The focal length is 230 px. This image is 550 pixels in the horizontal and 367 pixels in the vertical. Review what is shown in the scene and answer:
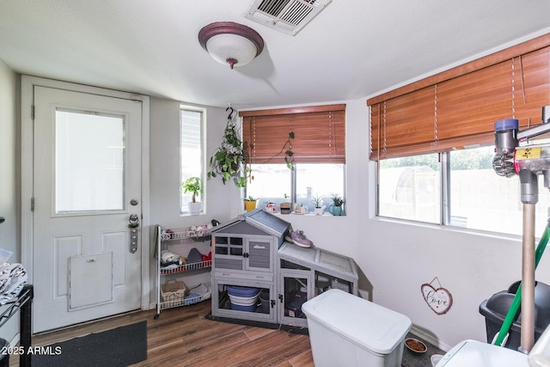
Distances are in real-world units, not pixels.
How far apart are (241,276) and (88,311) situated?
4.79 feet

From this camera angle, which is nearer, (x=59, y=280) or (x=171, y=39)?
(x=171, y=39)

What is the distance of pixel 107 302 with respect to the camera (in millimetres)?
2180

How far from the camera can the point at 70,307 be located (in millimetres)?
2037

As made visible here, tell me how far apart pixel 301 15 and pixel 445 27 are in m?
0.85

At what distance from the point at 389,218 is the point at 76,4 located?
8.79 feet

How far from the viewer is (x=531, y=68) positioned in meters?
1.38

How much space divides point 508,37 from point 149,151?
9.69 ft

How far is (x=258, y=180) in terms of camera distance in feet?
9.08

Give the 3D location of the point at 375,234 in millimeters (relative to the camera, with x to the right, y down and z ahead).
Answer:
(990, 497, 2229)

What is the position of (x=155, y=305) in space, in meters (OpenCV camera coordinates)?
(-1.24, 1.26, 2.35)

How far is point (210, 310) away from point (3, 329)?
1.49 metres

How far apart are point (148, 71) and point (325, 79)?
145 cm

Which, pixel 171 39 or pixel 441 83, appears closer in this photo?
pixel 171 39

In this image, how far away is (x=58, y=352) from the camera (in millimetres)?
1724

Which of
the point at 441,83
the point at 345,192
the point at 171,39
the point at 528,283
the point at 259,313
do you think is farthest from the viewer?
the point at 345,192

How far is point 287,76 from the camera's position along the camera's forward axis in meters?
1.88

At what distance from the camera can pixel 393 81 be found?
1986mm

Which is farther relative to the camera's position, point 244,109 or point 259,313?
point 244,109

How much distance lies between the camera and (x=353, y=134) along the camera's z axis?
7.95 ft

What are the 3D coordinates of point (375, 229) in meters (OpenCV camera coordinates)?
(0.99, 0.45, 2.23)

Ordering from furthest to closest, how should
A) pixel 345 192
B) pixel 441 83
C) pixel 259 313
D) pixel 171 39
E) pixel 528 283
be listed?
pixel 345 192, pixel 259 313, pixel 441 83, pixel 171 39, pixel 528 283

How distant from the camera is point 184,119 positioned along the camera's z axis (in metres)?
2.60
